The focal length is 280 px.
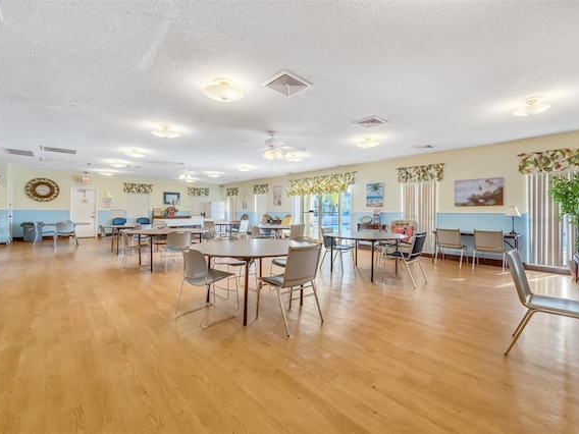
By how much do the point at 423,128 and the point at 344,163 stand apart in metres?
3.58

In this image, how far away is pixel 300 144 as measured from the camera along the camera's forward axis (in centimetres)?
585

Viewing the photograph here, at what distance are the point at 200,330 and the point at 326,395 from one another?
4.68ft

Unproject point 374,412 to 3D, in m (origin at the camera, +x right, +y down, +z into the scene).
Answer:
(0.49, 1.11, 1.59)

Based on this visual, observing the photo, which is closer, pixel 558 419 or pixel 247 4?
pixel 558 419

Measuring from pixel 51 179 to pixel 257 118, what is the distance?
10.00 m

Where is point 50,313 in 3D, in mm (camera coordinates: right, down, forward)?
(-2567, 1036, 3119)

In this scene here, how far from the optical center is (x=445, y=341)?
7.89 ft

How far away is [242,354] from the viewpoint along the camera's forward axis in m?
2.25

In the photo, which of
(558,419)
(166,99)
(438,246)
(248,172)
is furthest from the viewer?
(248,172)

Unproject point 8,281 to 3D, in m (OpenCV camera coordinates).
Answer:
(-4.26, 0.98, 4.42)

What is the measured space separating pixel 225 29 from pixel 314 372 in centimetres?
265

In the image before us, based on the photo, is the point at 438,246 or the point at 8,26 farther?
the point at 438,246

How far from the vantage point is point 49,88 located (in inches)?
132

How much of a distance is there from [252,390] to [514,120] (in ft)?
16.7

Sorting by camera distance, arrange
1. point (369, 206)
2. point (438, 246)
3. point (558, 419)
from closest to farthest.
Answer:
1. point (558, 419)
2. point (438, 246)
3. point (369, 206)

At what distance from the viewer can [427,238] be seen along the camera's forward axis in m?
6.76

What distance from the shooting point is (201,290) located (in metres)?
3.93

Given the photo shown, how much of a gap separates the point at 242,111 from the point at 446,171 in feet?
16.3

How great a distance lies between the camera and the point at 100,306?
3346 mm

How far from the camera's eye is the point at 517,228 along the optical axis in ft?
18.0

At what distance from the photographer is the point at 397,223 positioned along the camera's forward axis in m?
6.37

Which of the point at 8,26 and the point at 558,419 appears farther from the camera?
the point at 8,26
